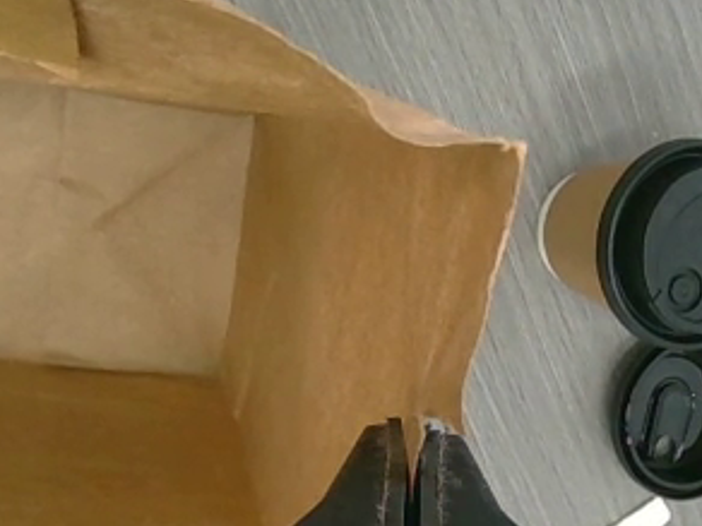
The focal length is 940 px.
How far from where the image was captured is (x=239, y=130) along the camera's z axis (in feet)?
1.333

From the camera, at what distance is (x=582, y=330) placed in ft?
1.575

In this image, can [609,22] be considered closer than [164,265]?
No

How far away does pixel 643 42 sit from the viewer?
470 millimetres

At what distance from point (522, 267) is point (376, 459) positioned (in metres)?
0.353

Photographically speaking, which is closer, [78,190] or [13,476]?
[13,476]

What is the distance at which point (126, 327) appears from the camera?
0.412m

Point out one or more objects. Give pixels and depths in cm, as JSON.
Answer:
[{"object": "loose black lid", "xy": [686, 414], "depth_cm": 49.5}, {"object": "takeout coffee", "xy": [662, 238], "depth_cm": 36.9}]

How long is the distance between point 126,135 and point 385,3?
130 millimetres

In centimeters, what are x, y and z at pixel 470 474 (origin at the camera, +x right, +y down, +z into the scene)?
(1.5, 2.7, 11.7)

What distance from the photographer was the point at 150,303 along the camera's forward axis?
0.412 m

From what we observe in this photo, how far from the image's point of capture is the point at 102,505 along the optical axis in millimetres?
307

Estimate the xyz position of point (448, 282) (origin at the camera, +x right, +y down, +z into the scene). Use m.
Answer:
(0.015, 0.003, 0.139)

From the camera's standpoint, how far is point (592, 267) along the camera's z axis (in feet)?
1.303

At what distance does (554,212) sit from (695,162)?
85mm

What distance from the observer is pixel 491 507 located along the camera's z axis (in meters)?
0.103

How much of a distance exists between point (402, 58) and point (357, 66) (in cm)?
2.2

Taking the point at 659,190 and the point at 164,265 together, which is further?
the point at 164,265
